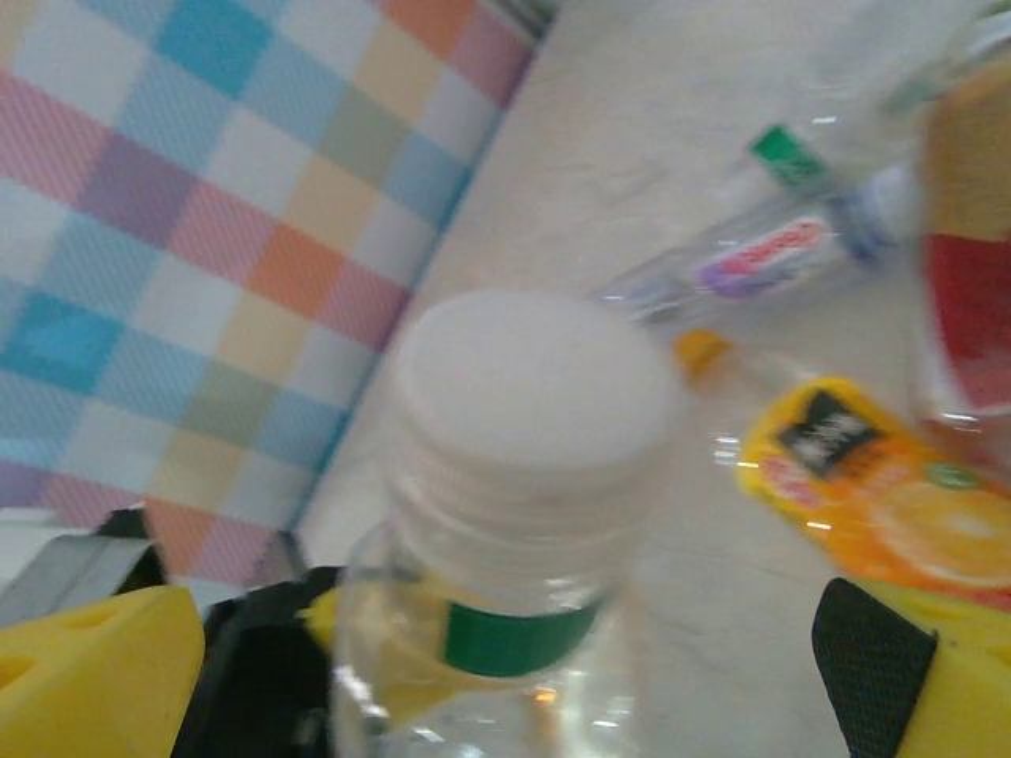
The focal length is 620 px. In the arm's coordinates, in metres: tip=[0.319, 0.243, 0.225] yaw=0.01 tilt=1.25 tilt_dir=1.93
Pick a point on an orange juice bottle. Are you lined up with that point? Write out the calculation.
Orange juice bottle: at (904, 517)
Spot straight below the gripper: (968, 740)
Offset right in the image ≈ 0.022 m (measured parallel to the ground, though from here the point appears left of the landing spot)
Offset up in the image ≈ 0.055 m
Image right, in the arm's axes = (cos(yaw), sin(yaw)) = (cos(0.01), sin(0.01)) = (1.000, 0.010)
Image up, in the arm's axes = (-sin(yaw), cos(yaw)) = (-0.010, 1.000)
Move = offset right × image right + offset up × image up = 0.022 × (1.000, 0.010) + 0.055 × (-0.010, 1.000) = (0.021, 0.055) m
Target = tip + move = (0.319, 0.243) + (0.021, 0.055) = (0.340, 0.298) m
Length of the move = √(0.021² + 0.055²) = 0.059 m
Lined up (within 0.02 m)? 0.059 ≥ 0.02, so no
